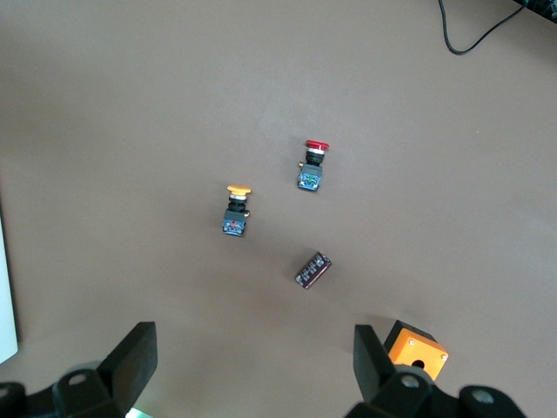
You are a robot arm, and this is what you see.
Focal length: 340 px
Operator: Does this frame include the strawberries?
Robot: nope
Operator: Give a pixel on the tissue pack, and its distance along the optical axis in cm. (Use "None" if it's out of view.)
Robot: None
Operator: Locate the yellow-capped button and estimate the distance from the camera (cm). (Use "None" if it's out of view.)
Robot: (x=236, y=209), 55 centimetres
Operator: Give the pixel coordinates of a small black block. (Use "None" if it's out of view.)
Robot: (x=314, y=270)
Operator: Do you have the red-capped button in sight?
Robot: yep
